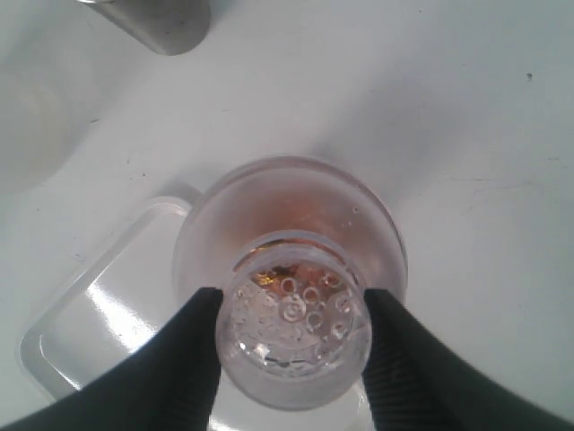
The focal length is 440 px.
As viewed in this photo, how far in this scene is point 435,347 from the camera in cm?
8.7

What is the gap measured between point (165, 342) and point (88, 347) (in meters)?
0.309

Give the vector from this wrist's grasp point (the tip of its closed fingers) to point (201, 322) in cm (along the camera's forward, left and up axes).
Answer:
(-2.5, 2.0, 0.5)

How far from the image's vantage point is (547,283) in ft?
1.098

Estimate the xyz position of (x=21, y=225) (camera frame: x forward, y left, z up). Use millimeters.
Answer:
(359, 213, -24)

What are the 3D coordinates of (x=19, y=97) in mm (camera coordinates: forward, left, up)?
(365, 218, 80)

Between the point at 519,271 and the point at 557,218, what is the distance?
4.9 cm

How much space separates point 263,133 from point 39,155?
18.3cm

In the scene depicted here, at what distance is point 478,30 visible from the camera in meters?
0.347

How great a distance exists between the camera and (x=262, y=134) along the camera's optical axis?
1.158 feet

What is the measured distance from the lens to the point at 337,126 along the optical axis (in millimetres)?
350

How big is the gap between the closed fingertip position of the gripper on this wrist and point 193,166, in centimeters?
25.3

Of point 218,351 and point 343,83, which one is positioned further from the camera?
point 343,83

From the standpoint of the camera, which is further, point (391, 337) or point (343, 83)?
point (343, 83)

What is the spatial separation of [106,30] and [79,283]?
0.204m

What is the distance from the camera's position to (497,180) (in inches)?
13.40

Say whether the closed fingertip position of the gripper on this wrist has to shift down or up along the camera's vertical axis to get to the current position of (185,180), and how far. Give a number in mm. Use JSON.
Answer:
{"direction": "up", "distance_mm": 44}

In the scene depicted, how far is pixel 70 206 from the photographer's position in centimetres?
35.8

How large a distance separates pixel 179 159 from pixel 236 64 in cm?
8.9

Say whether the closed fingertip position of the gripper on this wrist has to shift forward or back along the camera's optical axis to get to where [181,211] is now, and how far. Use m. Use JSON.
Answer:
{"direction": "forward", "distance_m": 0.228}

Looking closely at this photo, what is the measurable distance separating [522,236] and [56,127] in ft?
1.232

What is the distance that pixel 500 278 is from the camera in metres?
0.336

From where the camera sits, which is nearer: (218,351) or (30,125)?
(218,351)

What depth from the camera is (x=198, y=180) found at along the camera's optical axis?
354 millimetres

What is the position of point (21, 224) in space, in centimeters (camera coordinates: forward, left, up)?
(36.0, 21.3, -2.3)
